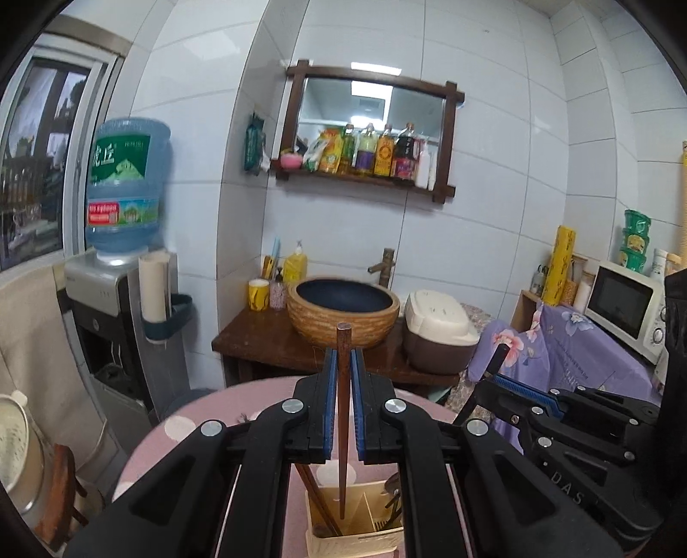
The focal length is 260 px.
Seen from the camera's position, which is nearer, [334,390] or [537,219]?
[334,390]

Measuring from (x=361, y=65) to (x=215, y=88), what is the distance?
26.16 inches

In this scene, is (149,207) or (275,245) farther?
(275,245)

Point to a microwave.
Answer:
[627,304]

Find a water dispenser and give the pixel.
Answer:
[125, 309]

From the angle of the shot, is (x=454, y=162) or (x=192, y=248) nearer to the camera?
(x=192, y=248)

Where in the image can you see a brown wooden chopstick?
(342,412)

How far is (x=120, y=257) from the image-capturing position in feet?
1.756

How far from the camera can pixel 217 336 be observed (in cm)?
77.0

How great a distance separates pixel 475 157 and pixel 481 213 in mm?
254

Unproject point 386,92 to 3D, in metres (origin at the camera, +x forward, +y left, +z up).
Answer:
(0.893, -0.181, 0.839)

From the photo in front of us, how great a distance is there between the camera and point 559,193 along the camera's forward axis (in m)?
0.955

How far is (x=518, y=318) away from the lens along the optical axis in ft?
3.718

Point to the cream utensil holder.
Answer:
[356,543]

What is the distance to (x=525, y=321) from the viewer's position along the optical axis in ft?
3.536

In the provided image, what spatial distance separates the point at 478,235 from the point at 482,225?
0.159 ft

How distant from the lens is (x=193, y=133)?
0.608m

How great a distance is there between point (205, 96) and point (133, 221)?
43.7 centimetres

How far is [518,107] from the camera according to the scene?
0.843m

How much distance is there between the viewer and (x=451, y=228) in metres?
1.060

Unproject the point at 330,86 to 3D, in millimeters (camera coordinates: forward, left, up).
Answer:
(896, 57, 869)
